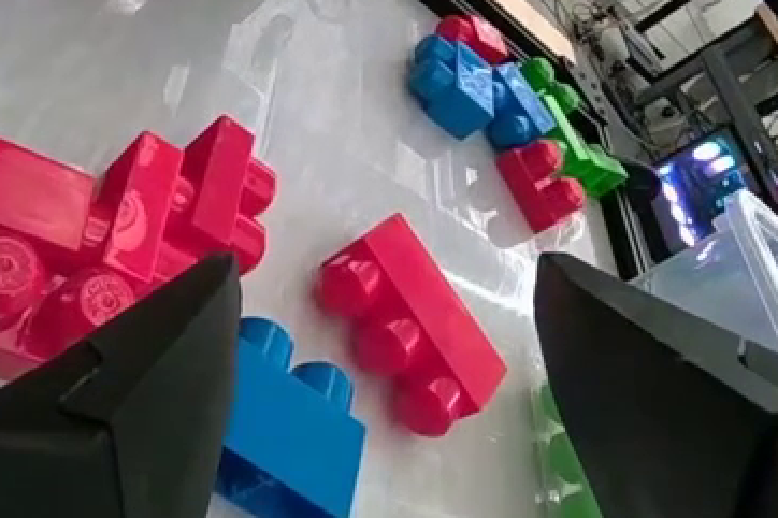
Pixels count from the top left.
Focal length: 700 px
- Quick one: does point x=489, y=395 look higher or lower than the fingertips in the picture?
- Lower
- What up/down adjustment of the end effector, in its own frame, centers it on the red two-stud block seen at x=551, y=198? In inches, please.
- Down 5.5 inches
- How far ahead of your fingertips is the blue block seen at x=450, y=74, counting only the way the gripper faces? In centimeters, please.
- About 38.5 centimeters
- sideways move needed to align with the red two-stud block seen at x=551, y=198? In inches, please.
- Right 6.1 inches
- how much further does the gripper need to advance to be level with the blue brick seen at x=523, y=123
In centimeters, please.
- About 40.9 centimeters
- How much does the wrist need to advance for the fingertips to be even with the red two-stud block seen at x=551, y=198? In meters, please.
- About 0.373 meters
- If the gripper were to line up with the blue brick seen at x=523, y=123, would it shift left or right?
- Right
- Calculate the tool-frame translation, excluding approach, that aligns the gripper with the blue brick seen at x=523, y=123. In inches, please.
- Right 5.5 inches and down 3.6 inches
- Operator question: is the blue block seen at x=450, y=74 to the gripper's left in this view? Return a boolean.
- False
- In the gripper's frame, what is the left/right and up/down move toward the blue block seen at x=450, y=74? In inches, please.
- Right 3.1 inches and down 2.0 inches
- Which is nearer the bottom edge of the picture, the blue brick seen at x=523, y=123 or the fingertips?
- The fingertips
